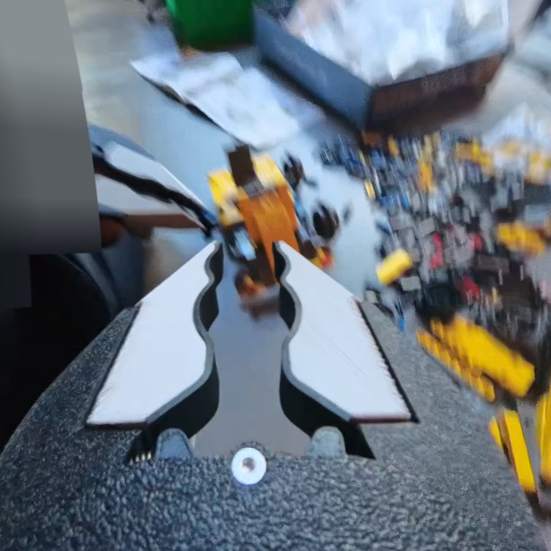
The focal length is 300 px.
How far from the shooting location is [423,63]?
1.362ft

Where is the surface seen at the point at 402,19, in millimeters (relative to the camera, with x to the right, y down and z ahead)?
(179, -370, 447)

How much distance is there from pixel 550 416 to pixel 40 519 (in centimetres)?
26.2

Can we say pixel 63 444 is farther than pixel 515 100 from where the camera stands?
No

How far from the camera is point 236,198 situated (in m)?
0.275

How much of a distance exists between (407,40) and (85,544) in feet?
1.870

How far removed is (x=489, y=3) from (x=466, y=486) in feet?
1.704

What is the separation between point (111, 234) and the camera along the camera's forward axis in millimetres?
285

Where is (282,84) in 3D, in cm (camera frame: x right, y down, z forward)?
(0.8, -30.4, 47.6)

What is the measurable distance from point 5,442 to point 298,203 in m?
0.305

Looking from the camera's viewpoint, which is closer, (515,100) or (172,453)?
(172,453)

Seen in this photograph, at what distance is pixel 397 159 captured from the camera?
361mm

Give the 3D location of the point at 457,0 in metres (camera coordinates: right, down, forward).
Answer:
(0.265, -0.408, 0.466)

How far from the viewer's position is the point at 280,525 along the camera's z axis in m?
0.045

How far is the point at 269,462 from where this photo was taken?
0.173ft

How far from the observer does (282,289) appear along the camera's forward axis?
0.356 ft

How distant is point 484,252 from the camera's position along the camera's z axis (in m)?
0.284

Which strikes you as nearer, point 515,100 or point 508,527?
point 508,527

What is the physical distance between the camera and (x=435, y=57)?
41.1 cm

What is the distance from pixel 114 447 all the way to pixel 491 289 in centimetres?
29.4

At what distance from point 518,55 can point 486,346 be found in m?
0.549
